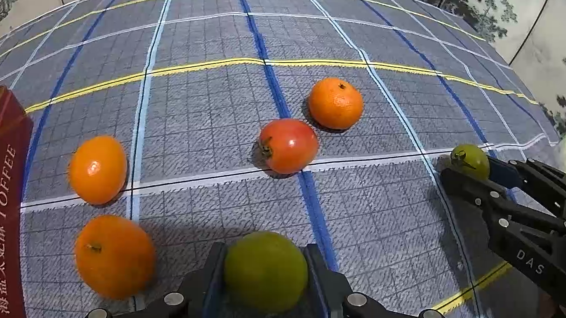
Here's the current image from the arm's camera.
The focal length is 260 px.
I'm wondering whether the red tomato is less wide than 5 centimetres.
yes

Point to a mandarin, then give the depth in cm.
<335, 103>, 15.5 centimetres

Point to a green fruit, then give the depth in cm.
<266, 271>, 9.6 centimetres

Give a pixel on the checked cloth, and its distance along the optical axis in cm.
<368, 226>, 14.2 centimetres

